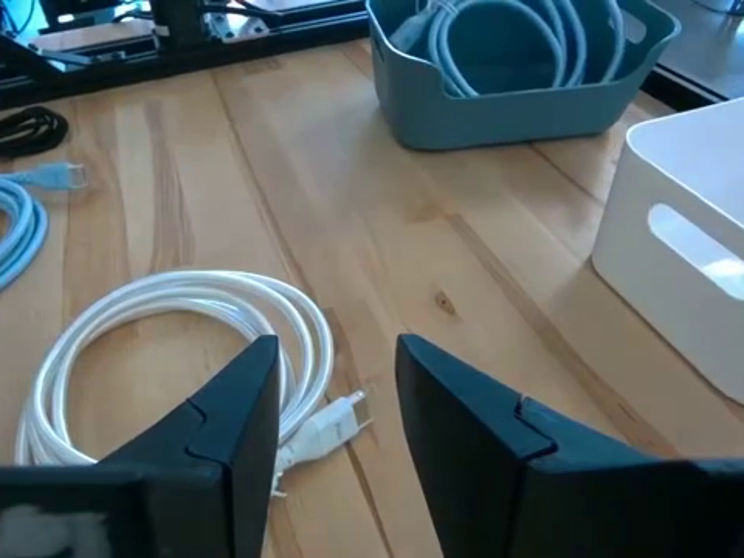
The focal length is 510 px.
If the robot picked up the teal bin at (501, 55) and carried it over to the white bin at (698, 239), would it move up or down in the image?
Down
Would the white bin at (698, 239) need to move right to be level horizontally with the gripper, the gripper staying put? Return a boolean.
False
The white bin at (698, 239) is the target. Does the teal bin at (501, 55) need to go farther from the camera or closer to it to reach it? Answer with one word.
Closer
